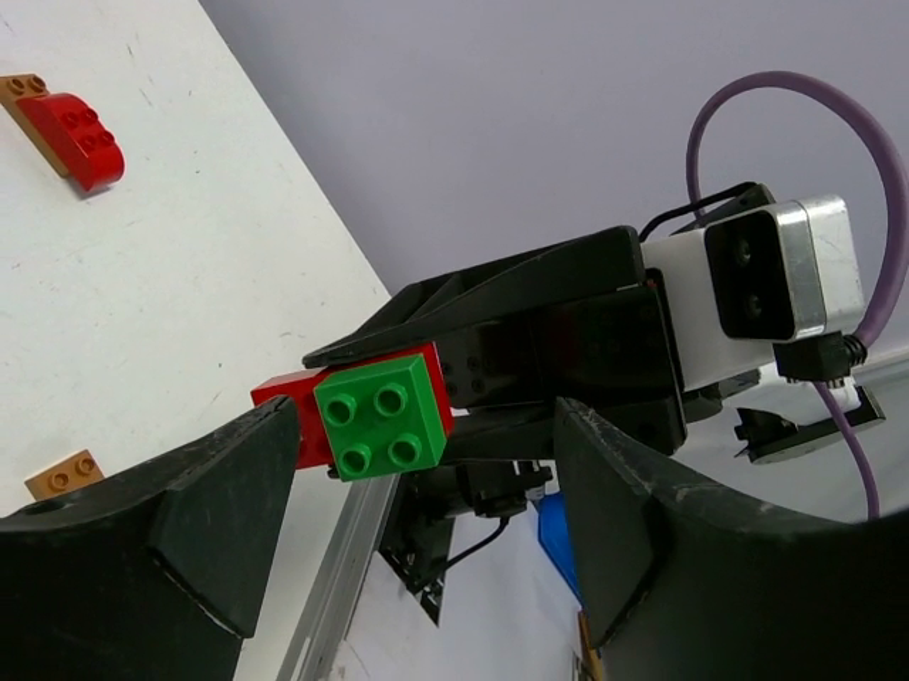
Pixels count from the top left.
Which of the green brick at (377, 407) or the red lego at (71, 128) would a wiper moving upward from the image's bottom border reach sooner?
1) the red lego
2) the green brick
2
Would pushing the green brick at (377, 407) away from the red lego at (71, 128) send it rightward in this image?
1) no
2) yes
2
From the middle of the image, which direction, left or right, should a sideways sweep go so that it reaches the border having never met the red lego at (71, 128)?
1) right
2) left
1
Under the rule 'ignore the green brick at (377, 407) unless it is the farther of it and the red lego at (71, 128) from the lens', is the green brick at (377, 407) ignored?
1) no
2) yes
2
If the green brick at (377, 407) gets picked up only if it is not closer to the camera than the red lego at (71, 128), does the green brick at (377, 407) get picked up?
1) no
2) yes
1
